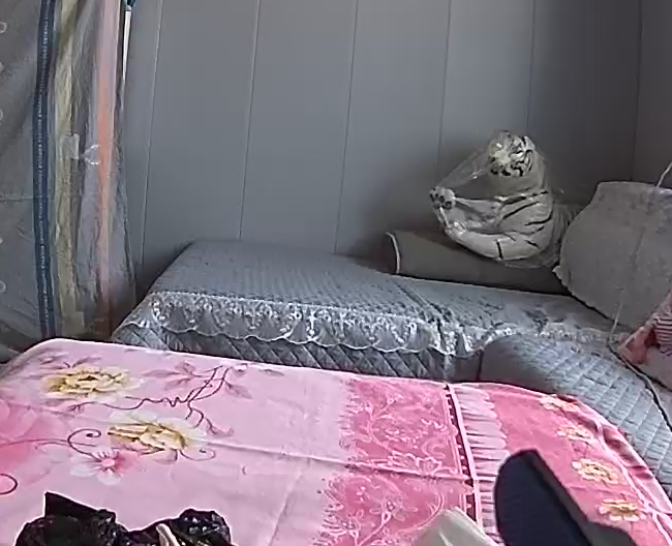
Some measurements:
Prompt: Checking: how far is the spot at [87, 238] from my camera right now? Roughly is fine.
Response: Estimated at 203 centimeters.

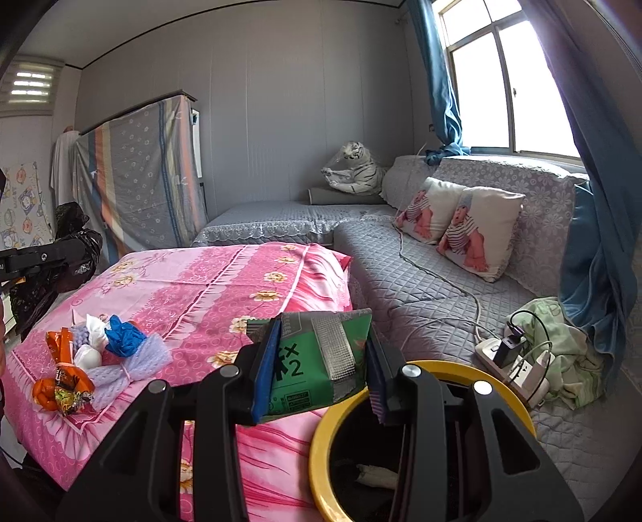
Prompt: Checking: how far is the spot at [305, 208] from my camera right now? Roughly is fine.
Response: Estimated at 211 centimeters.

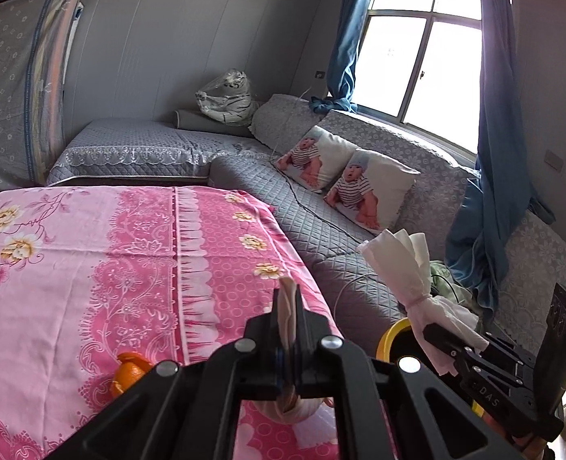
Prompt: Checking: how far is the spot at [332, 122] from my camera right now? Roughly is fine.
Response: Estimated at 158 centimeters.

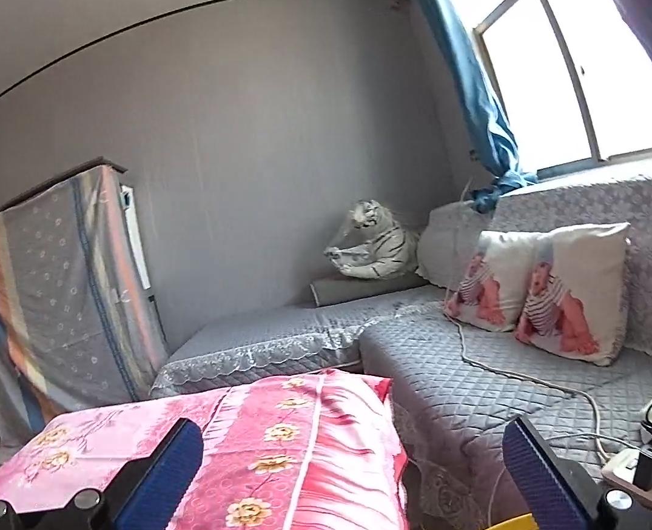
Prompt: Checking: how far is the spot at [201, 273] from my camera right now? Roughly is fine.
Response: Estimated at 250 centimeters.

